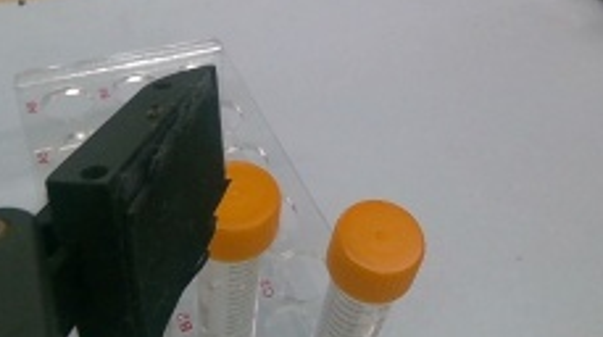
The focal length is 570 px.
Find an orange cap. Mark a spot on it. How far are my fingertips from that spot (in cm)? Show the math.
Where the fingertips would meet: at (421, 102), depth ~ 11.2 cm
Orange cap: at (377, 243), depth ~ 12.5 cm
Ahead = object depth - fingertip depth = 12.5 - 11.2 = 1.3 cm
Right of the fingertips ~ -0.8 cm
Down from the fingertips ~ 3.1 cm
Total distance = sqrt(ahead**2 + right**2 + down**2) = sqrt(1.3**2 + (-0.8)**2 + 3.1**2) = 3.5 cm
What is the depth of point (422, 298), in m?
0.251
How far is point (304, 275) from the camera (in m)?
0.175
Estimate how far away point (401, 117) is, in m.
0.338
